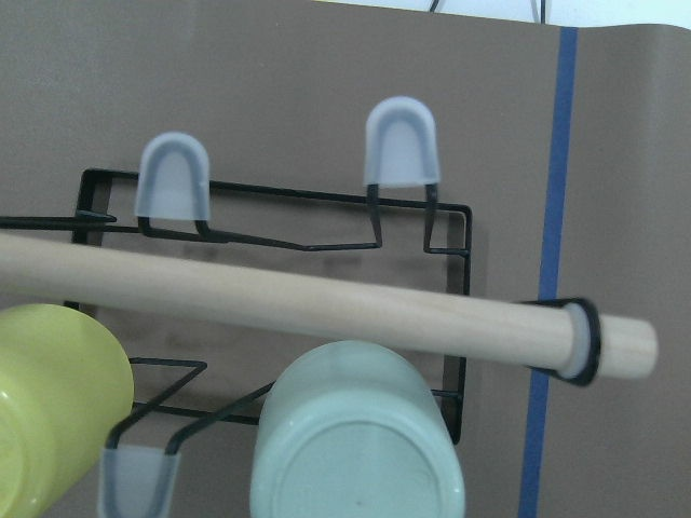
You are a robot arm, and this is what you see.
> camera to the green cup at [356, 442] distance pls
In centimeters, please. No need to be exact. Write numbers in words.
thirteen centimetres
> Quick one: the rod at [324, 302] nearer the lens than the rack at [466, 278]? (Y/N)
Y
> What's the depth to the yellow cup at [54, 409]? In centimeters, please. No need to be exact. Write numbers in words.
fifteen centimetres
> Give the range difference of the spot at [114, 244] relative to the spot at [181, 217]. In centimeters, please. No need to be exact. Write numbers in words.
sixteen centimetres
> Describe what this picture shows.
A yellow cup and a pale green cup are with a black wire rack with white-tipped prongs, with a pale wooden rod across the view and a grey-brown surface marked by a blue strip behind.
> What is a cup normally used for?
Holding drinks
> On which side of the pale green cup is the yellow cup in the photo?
On its left
